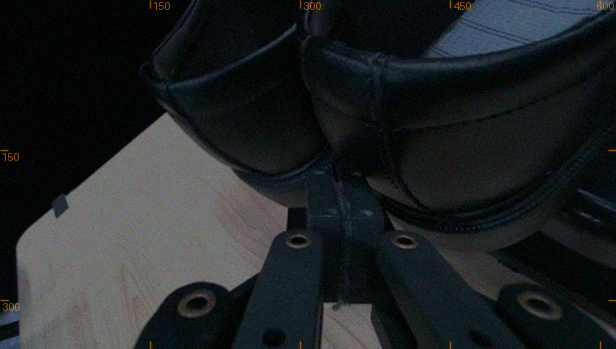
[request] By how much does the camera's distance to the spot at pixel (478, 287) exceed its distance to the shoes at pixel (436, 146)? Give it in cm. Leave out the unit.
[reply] 12.9
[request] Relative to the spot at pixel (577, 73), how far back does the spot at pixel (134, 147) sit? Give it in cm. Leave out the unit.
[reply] 41.7
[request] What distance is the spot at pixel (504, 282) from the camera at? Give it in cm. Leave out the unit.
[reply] 20.1
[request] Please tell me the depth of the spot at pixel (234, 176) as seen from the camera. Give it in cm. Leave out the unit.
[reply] 35.5
